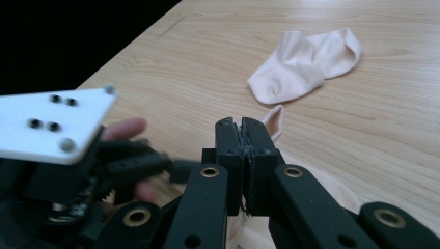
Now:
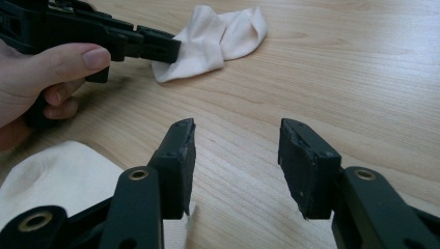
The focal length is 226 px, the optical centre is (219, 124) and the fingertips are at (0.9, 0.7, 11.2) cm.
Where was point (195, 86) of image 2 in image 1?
[299, 104]
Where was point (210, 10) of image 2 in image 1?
[300, 35]
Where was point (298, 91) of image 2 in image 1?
[413, 107]
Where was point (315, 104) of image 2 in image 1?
[436, 119]
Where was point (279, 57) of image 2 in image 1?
[383, 74]
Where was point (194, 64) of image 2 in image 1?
[295, 86]
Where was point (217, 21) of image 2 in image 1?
[307, 43]
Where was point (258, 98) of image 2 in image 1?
[370, 114]
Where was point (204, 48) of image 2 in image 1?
[300, 69]
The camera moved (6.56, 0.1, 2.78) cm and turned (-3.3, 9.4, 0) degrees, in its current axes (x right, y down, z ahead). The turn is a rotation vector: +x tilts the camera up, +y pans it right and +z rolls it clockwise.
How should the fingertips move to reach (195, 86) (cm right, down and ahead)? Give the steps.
Same point in image 1: (299, 104)
Lens distortion: small
Without the rotation = (299, 104) rotated by (3.3, -9.4, 0) degrees = (260, 92)
Shift in x = 260 − 195 = 65 px
Pixels from centre = 260 − 219 = 41 px
Depth = (focal length × move right − pixels from centre × move ahead) ÷ shift = (226 × 6.56 − 41 × 2.78) ÷ 65 = (1482.56 − 113.98) ÷ 65 = 1368.58 ÷ 65 = 21.1 cm
Right of the camera = (x − centre x) × depth ÷ focal length = (195 − 219) × 21.1 ÷ 226 = -2.2 cm
Down from the camera = (y − centre y) × depth ÷ focal length = (86 − 124) × 21.1 ÷ 226 = -3.5 cm
Offset = (right, down, depth) − fingertips = (-2.2, -3.5, 21.1) − (0.9, 0.7, 11.2) = (-3.1, -4.2, 9.9) cm
If I closed now, would that point be between the fingertips? no
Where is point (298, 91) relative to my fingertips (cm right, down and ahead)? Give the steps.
Same point in image 1: (413, 107)
Lens distortion: small
Without the rotation = (413, 107) rotated by (3.3, -9.4, 0) degrees = (357, 96)
Shift in x = 357 − 298 = 59 px
Pixels from centre = 357 − 219 = 138 px
Depth = (focal length × move right − pixels from centre × move ahead) ÷ shift = (226 × 6.56 − 138 × 2.78) ÷ 59 = (1482.56 − 383.64) ÷ 59 = 1098.92 ÷ 59 = 18.6 cm
Right of the camera = (x − centre x) × depth ÷ focal length = (298 − 219) × 18.6 ÷ 226 = 6.5 cm
Down from the camera = (y − centre y) × depth ÷ focal length = (91 − 124) × 18.6 ÷ 226 = -2.7 cm
Offset = (right, down, depth) − fingertips = (6.5, -2.7, 18.6) − (0.9, 0.7, 11.2) = (5.6, -3.4, 7.4) cm
If I closed now, would that point be between the fingertips? no
